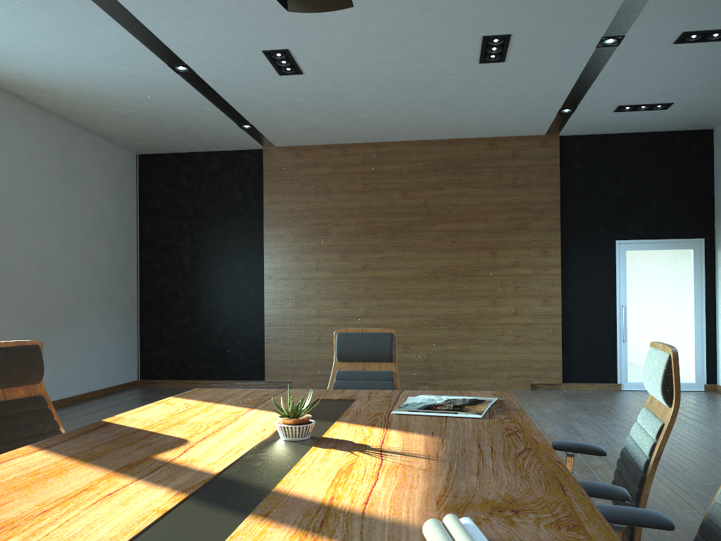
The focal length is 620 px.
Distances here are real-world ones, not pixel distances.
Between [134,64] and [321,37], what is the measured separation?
79.0 inches

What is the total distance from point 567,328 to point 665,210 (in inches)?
85.6

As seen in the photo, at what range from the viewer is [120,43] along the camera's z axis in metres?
5.78

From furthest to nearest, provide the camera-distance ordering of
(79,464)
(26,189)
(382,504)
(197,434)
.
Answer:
(26,189), (197,434), (79,464), (382,504)

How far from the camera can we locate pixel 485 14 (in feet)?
17.3

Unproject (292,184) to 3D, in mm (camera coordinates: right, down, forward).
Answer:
(-1042, -1754, 9566)

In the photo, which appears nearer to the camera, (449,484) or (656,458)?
(449,484)

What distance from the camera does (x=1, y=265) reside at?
22.8 feet

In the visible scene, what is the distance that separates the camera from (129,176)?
386 inches

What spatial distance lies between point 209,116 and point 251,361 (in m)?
3.74

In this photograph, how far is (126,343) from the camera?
31.6 feet

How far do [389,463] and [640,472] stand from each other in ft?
3.01

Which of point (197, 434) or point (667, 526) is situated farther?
point (197, 434)

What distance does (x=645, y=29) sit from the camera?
5.58 meters

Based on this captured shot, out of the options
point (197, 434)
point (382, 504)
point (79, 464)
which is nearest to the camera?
point (382, 504)

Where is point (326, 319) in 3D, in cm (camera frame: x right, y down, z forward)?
(-52, 31, 948)

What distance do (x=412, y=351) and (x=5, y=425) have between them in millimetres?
6991

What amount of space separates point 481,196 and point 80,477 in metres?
8.11

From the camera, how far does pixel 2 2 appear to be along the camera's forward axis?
499cm

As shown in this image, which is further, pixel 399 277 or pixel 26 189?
pixel 399 277

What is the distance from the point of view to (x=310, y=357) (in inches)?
374

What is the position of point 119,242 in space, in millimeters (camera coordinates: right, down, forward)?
(-3658, -859, 9461)

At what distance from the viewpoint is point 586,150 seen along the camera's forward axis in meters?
9.08
